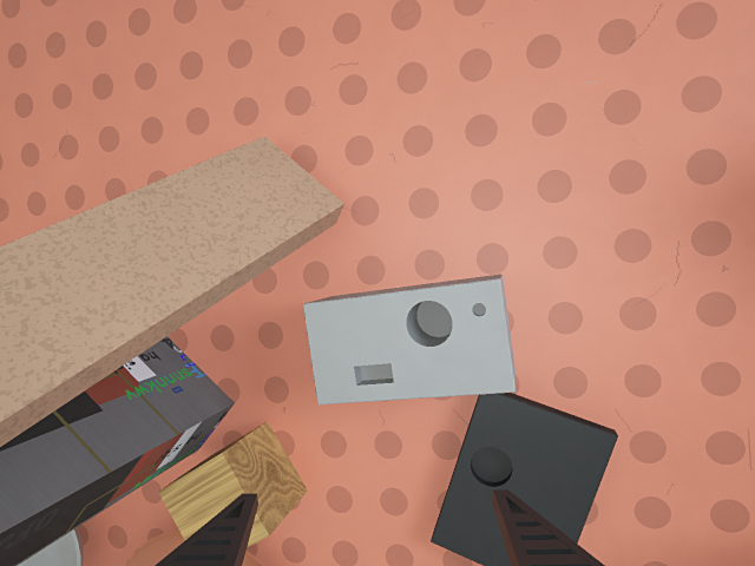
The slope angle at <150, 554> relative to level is 23 deg.
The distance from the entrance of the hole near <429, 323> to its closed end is 1 inch.
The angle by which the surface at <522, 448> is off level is 0 deg.
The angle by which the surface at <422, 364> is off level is 0 deg.
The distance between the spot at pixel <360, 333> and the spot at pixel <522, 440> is 4 inches.
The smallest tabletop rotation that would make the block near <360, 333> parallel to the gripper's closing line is 8 deg.
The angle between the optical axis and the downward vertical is 16 deg.
